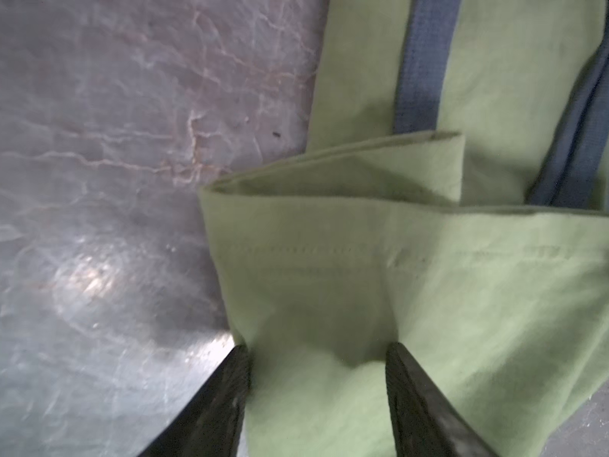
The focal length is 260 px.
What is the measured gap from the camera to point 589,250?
9.8 cm

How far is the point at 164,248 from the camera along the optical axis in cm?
9.0

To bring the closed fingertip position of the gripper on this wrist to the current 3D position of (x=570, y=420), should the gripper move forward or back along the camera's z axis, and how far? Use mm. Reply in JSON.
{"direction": "forward", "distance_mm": 132}

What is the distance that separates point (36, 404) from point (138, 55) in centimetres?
11.0

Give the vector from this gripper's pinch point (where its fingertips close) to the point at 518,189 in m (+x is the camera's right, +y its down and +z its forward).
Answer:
(0.088, -0.064, 0.010)

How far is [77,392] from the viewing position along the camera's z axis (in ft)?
0.31

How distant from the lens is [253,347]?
0.297 ft

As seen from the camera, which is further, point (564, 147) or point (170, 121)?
point (564, 147)

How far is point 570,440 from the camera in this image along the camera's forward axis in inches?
9.42

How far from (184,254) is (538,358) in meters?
0.16

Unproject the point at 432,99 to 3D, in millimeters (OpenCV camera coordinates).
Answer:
(44, -41, 84)

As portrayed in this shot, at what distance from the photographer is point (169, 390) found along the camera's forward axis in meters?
0.10

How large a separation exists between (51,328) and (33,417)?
0.102 ft

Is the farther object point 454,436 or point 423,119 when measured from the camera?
point 423,119

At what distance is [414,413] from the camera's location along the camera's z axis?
76 mm

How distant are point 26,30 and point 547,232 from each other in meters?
0.17

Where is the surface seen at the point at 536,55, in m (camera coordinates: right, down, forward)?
(0.091, -0.064, 0.093)

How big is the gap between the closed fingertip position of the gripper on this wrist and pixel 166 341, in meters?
0.06

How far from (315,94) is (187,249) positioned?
0.07 meters

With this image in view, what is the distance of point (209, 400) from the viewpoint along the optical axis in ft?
0.25

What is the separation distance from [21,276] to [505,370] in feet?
0.60

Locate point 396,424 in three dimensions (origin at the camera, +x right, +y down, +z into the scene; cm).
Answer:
(3.0, 6.0, 8.4)

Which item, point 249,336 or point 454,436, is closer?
point 454,436

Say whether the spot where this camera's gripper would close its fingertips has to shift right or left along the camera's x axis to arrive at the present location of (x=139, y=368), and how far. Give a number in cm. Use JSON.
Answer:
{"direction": "left", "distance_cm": 6.5}

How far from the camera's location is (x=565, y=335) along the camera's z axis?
0.11m

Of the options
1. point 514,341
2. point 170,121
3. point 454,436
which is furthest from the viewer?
point 514,341

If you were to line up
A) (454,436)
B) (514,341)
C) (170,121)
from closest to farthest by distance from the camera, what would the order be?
1. (454,436)
2. (170,121)
3. (514,341)
